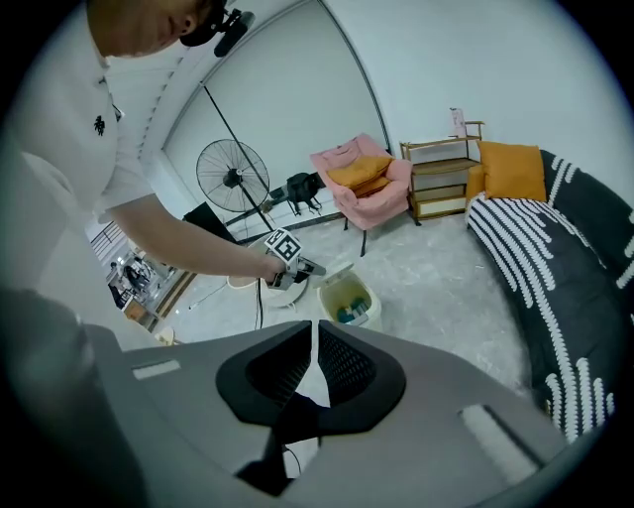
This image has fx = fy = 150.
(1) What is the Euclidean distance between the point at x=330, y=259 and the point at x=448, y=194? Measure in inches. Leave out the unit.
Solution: 54.6
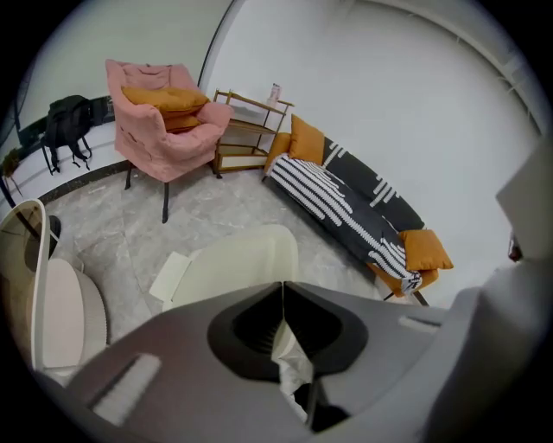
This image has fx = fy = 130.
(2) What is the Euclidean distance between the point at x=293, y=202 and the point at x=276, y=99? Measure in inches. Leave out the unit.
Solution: 41.8
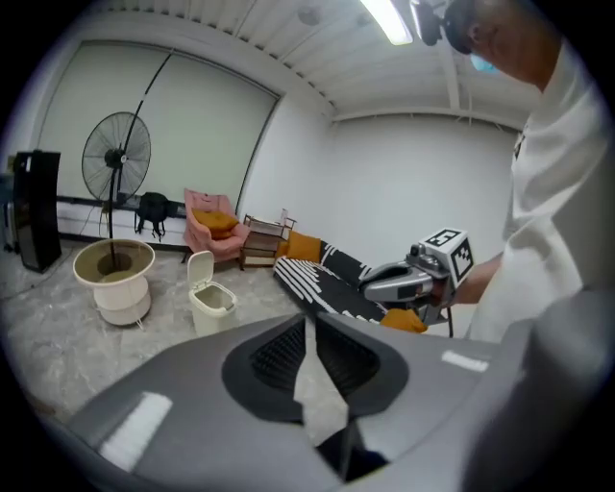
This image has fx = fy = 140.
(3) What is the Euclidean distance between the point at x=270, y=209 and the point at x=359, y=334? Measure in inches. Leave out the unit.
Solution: 87.5
